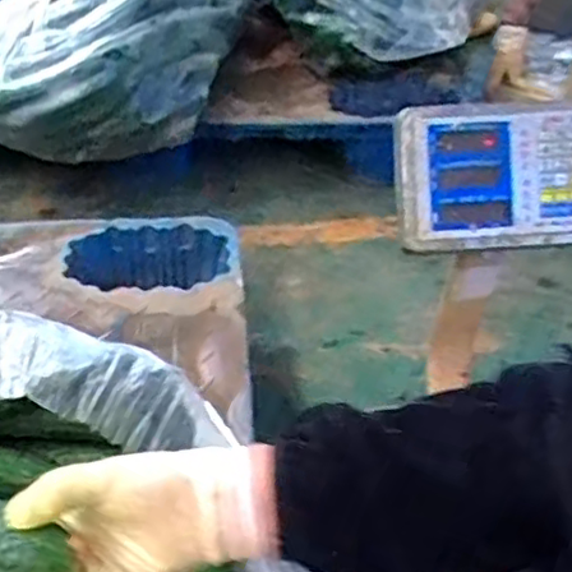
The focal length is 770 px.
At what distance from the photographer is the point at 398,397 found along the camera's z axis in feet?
3.73

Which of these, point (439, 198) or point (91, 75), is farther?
point (91, 75)

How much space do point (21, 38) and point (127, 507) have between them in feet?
3.53

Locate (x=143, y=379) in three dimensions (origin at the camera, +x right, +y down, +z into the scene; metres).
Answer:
(-0.115, 0.075, 0.607)

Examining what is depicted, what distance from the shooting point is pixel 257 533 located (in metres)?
0.41

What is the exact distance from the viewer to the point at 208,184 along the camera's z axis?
1525 millimetres

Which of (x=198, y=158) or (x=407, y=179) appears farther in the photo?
(x=198, y=158)

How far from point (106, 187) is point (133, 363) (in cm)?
95.6

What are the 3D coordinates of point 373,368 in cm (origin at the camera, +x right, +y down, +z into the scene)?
(13.0, 12.6, 116.6)

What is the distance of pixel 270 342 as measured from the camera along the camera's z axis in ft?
3.88

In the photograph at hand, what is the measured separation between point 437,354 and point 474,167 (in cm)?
28.2

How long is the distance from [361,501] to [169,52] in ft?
3.49

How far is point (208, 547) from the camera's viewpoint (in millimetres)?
415

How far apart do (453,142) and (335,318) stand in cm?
46.9

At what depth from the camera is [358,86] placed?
5.228ft

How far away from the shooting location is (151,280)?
46.06 inches

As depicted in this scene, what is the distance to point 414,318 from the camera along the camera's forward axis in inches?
50.76

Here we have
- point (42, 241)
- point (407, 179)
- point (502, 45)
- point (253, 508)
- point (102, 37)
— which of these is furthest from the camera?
point (502, 45)

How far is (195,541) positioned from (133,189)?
3.887 ft

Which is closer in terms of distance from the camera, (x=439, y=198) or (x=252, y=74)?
(x=439, y=198)

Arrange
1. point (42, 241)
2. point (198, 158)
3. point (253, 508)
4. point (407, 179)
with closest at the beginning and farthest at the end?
point (253, 508) → point (407, 179) → point (42, 241) → point (198, 158)

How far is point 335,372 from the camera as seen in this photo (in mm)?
1162

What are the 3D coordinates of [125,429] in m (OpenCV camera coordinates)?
(-0.124, 0.110, 0.575)
